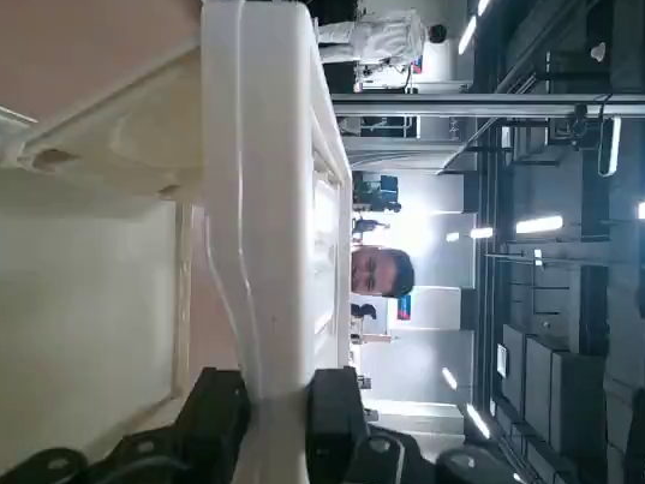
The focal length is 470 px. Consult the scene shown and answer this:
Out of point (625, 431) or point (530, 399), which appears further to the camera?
point (530, 399)

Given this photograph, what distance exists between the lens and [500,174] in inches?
254.40

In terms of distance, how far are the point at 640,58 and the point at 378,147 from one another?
129.67 inches

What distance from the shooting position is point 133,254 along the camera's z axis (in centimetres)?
44.6

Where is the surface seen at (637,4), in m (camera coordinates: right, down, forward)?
(2.503, -1.895, 3.753)

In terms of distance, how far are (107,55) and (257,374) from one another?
40.1cm

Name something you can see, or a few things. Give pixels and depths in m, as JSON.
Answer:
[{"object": "person", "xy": [382, 272], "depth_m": 1.585}]

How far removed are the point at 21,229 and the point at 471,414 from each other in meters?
7.05

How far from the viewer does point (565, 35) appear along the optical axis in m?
4.95

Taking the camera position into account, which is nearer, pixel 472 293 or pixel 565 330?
pixel 565 330

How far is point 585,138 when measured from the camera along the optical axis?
981 mm

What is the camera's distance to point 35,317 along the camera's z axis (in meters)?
0.31

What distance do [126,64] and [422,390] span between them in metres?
6.85

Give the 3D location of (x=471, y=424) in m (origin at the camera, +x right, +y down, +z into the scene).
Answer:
(2.073, 2.550, 6.509)

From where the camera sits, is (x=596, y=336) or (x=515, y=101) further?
(x=596, y=336)

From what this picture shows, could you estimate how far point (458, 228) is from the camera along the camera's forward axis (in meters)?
6.75

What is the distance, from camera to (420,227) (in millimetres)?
6852

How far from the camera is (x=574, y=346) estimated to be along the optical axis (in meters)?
4.79
